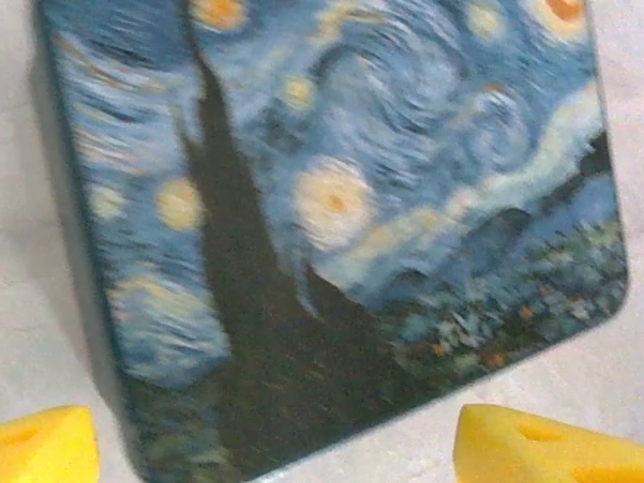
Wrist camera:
What depth would a depth sensor at the camera report for the spot at pixel x=56, y=378? A rough figure will do. Answer: 181 mm
Between the spot at pixel x=461, y=302 and the spot at pixel x=183, y=161, which is nearer the lens? Answer: the spot at pixel x=183, y=161
Give me the range from the camera to the tin box @ x=325, y=189. A rough figure will do. Answer: 144 mm
Distance of the spot at pixel x=369, y=391 relative to the tin box @ x=325, y=189? A rough figure will do. Answer: 53 mm
Does the spot at pixel x=369, y=391 sit beyond the 300 mm mark from the camera? Reply YES or NO. Answer: NO
